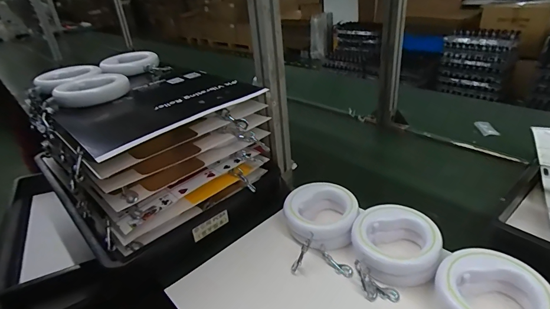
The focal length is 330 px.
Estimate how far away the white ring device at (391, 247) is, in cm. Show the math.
Endpoints: (395, 204), (395, 302)
Real span ≈ 15.5 cm
Span in the image = 302 − 204 = 98 px
Distance from the camera = focal length × real span / span in the image = 330 × 15.5 / 98 = 52.2 cm
